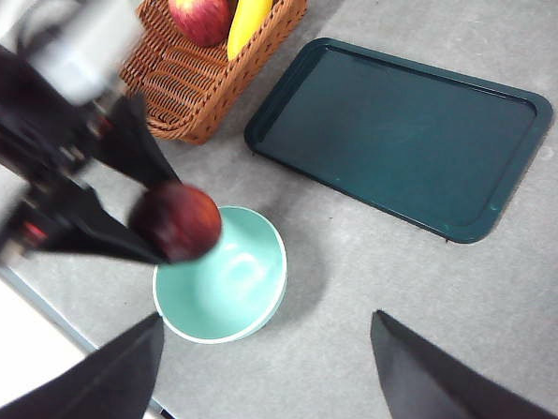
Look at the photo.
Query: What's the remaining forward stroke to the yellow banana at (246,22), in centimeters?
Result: 41.5 cm
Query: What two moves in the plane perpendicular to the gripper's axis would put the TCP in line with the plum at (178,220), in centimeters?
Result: left 5.5 cm, down 2.1 cm
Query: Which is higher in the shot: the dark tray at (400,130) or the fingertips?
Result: the dark tray at (400,130)
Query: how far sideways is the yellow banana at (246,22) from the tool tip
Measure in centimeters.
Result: left 2.1 cm
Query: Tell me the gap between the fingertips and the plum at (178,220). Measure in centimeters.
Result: 15.3 cm
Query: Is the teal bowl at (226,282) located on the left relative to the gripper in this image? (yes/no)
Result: yes
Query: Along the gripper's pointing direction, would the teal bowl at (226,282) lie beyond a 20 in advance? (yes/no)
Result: no
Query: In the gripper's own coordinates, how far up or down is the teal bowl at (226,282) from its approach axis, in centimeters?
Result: down 12.9 cm
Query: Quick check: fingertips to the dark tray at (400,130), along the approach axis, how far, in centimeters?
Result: 31.8 cm
